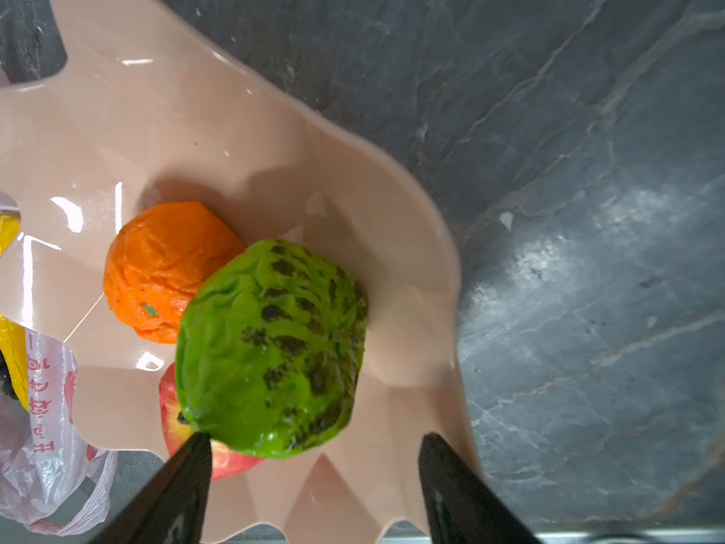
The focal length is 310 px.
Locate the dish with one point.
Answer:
(184, 118)

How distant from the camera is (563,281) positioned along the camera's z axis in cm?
13.0

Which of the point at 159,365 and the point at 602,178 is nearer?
the point at 602,178

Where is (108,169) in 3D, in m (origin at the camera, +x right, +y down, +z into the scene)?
(-0.126, -0.047, 0.133)

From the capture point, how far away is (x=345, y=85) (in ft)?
0.399

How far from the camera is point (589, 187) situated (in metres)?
0.116

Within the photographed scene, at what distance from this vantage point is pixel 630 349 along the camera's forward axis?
134 millimetres

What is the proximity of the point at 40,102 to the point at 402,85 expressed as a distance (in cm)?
13.8

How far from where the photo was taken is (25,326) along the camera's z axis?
0.513 feet

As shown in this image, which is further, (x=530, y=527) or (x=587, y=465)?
(x=530, y=527)

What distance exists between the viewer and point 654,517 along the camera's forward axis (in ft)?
0.526

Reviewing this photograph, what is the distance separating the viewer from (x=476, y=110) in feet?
0.377

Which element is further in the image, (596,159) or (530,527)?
(530,527)

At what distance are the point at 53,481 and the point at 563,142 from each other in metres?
0.403

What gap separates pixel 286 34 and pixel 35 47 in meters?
0.168

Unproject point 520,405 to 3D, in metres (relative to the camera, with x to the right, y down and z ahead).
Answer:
(0.073, 0.060, 0.157)

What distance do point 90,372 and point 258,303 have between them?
0.185 meters

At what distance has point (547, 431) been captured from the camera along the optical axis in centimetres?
15.8
